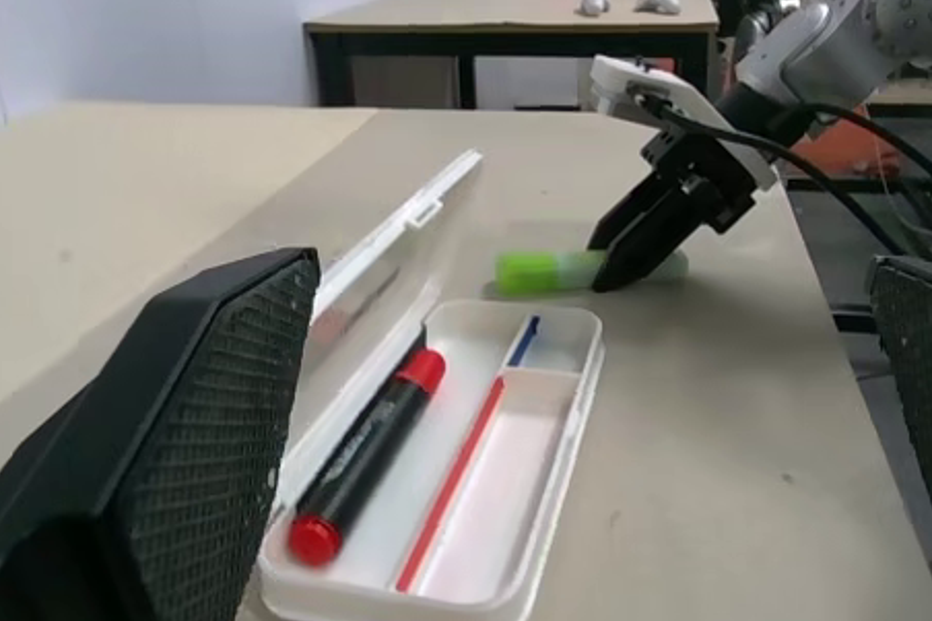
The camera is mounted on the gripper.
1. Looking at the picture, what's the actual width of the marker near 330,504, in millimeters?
Approximately 19 mm.
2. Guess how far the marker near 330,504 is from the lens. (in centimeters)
I'd say 26.5 cm.
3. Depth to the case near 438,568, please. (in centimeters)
Depth: 25.2 cm.
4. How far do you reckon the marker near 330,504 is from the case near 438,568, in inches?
Approximately 1.6 in.
